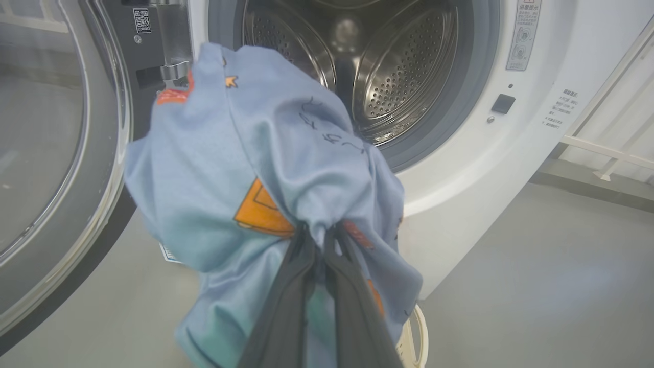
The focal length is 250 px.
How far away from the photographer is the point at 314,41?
0.35m

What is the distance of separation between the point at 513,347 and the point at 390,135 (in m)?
0.55

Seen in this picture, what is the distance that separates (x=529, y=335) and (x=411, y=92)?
62.5 centimetres

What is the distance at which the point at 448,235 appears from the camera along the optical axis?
16.75 inches

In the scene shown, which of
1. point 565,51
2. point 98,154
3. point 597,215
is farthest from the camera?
point 597,215

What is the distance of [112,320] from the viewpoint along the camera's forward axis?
1.422ft

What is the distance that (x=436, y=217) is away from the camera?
402 mm

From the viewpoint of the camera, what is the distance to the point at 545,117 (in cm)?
29.6

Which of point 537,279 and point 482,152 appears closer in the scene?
point 482,152

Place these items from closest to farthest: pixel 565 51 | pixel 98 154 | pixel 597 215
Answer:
pixel 98 154 → pixel 565 51 → pixel 597 215

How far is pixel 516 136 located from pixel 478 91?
0.08 metres

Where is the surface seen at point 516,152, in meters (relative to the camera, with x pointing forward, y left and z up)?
(0.327, -0.257, 0.035)

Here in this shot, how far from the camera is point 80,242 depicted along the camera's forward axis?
15.9cm

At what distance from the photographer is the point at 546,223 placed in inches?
35.97

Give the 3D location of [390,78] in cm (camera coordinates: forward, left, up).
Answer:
(35.9, -9.6, 14.4)

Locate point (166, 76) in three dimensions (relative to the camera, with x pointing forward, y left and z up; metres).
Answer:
(0.273, 0.174, 0.114)

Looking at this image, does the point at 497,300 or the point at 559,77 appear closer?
the point at 559,77

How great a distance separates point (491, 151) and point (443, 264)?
0.796 feet

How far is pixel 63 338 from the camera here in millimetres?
393

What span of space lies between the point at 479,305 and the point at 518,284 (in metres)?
0.17

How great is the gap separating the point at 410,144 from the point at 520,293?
60.1 cm

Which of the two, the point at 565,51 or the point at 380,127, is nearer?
the point at 565,51

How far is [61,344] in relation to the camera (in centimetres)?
38.7
